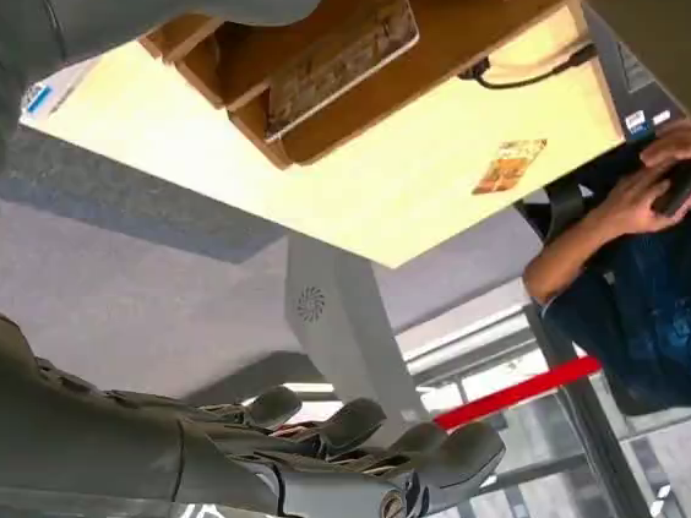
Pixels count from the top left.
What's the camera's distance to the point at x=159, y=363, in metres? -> 2.74 meters
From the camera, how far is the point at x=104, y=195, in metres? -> 1.55 meters
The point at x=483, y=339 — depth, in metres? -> 3.01 meters
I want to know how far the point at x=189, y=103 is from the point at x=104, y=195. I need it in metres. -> 1.34 meters
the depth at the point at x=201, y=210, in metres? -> 1.70 meters
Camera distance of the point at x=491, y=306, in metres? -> 2.76 meters
